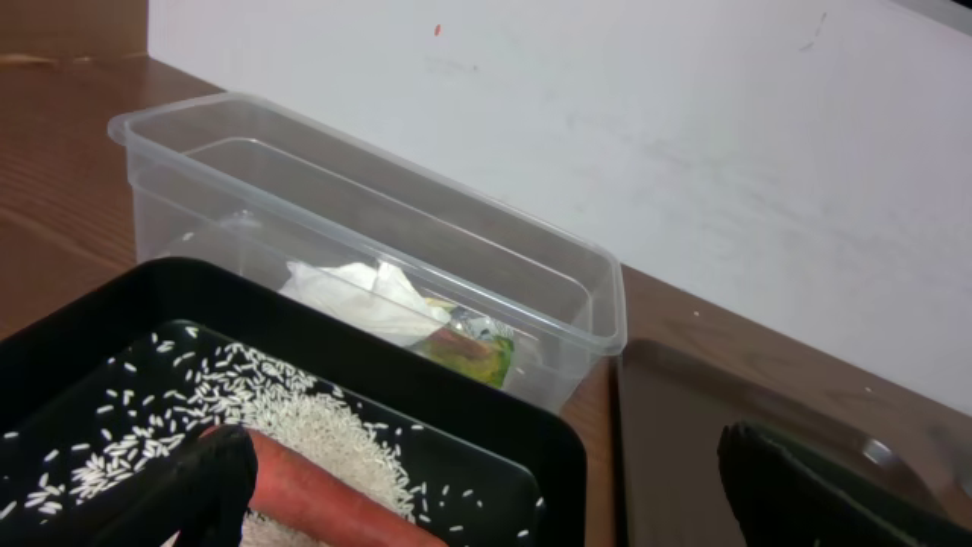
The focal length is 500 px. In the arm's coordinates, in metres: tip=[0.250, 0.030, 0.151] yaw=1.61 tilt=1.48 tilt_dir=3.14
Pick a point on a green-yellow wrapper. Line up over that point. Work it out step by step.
Green-yellow wrapper: at (474, 353)
Spot straight below the gripper: below the image
Error right in the image ≈ 0.041 m
Error up in the image ≈ 0.178 m
Image right, in the arm's axes = (cos(yaw), sin(yaw)) = (cos(1.61), sin(1.61)) = (-0.039, 0.999)
Image up, in the arm's axes = (-sin(yaw), cos(yaw)) = (-0.999, -0.039)
Move = error right × image right + error up × image up = 0.041 × (-0.039, 0.999) + 0.178 × (-0.999, -0.039) = (-0.179, 0.034) m
Goal = tip + move = (0.250, 0.030) + (-0.179, 0.034) = (0.071, 0.064) m
Distance to move = √((-0.179)² + 0.034²) = 0.182 m
Lined up already (within 0.02 m)? 0.182 ≥ 0.02, so no
